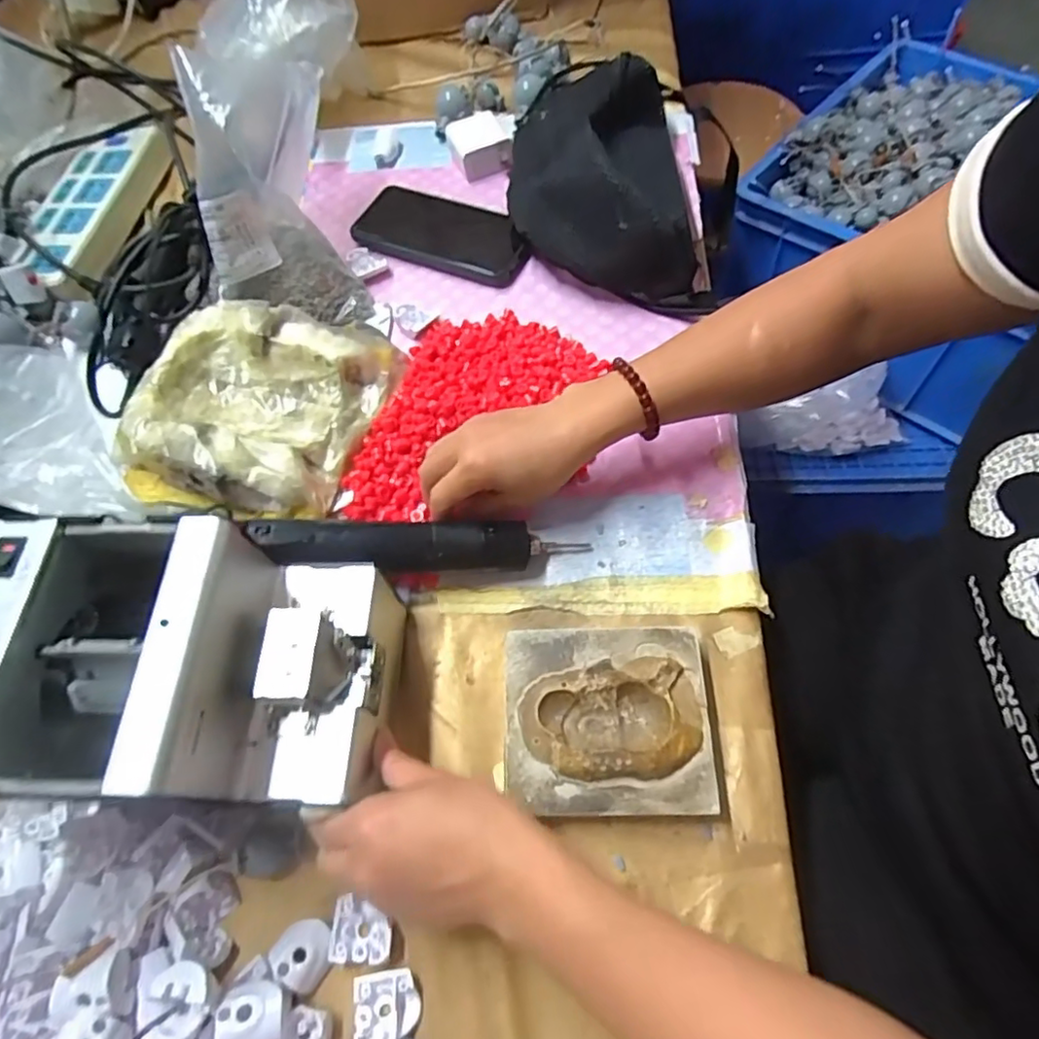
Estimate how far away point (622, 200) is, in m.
0.474
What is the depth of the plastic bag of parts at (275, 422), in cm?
45.8
